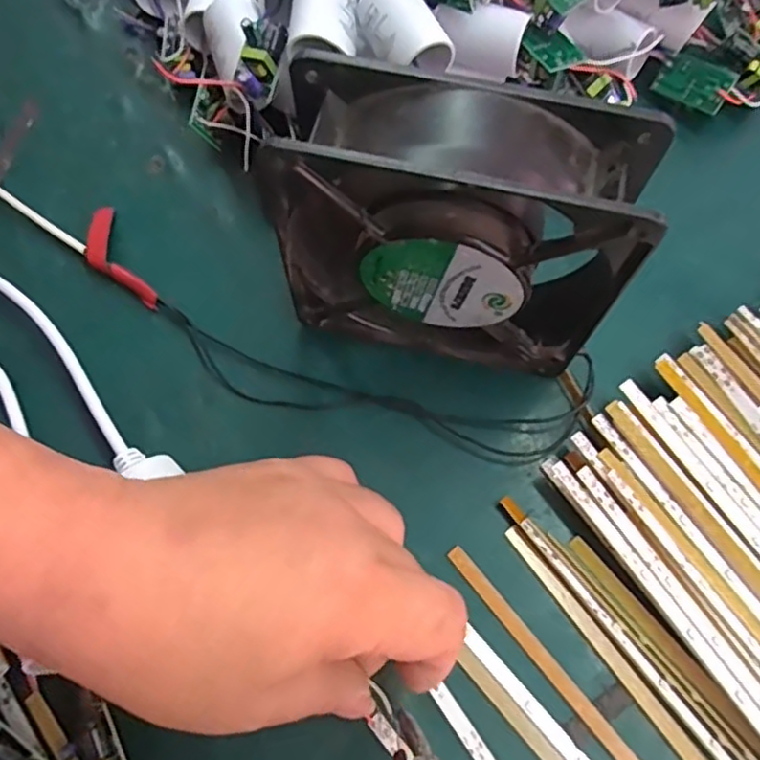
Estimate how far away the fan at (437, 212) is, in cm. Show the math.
Opposite edges: (253, 162), (663, 236)
Physical size ≈ 15.7 cm
Apparent size = sqrt((663 - 253)^2 + (236 - 162)^2) = 417 px
Focal length ≈ 650 px
Depth = focal length * physical size / apparent size = 650 * 15.7 / 417 = 24.5 cm
